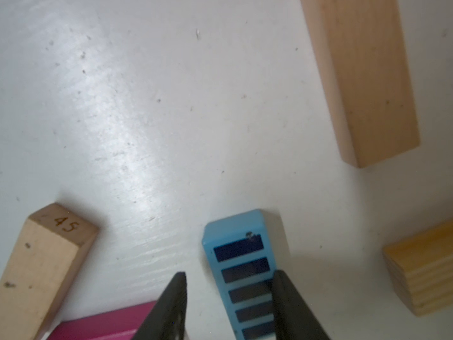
Q: What vertical offset, in the gripper frame, lies between the blue striped block located at 242,275 and the gripper's approach axis?
A: Up 0.2 inches.
Q: My fingers vs the blue striped block located at 242,275: how far apart, left to right?
A: Right 0.3 inches.
